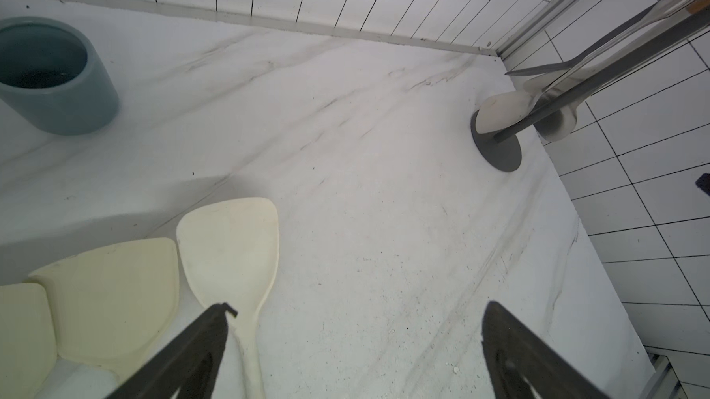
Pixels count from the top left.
**what's the forward distance to the teal cup from the fingertips along the approach axis**
19.9 centimeters

**Does aligning the hand with the teal cup involve moving right? Answer yes or no.**
no

